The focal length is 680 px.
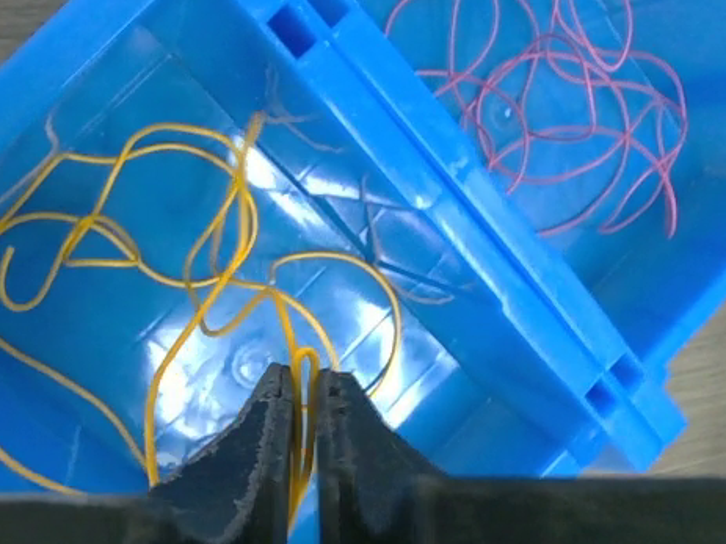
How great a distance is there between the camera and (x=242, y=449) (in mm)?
94

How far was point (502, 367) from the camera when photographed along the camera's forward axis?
250 millimetres

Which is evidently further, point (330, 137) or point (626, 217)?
point (626, 217)

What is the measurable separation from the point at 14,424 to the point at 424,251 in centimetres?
14.2

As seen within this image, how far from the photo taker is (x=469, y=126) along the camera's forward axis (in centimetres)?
29.3

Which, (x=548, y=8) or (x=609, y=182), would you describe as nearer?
(x=548, y=8)

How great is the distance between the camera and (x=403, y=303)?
296 mm

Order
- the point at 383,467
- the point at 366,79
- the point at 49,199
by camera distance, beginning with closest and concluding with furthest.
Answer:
the point at 383,467 < the point at 366,79 < the point at 49,199

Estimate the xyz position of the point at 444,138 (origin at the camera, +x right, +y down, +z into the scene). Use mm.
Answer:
(20, -33, 173)

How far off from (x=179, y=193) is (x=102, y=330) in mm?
61

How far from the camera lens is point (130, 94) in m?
0.246

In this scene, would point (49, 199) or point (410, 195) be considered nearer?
point (410, 195)

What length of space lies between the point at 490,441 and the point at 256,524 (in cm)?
24.6

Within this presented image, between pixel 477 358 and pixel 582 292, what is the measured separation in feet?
0.279

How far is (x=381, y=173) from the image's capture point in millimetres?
171

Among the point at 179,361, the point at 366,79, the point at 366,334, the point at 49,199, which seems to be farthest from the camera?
the point at 366,334

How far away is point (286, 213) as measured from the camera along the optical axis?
0.274 metres

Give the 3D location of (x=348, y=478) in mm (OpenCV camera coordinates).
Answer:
(-2, 26, 84)

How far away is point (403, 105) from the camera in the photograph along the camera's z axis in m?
0.168

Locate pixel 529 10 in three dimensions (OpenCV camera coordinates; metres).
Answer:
(0.070, -0.110, 0.293)

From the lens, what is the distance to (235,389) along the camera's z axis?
0.278 m

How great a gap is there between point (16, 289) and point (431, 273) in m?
0.153
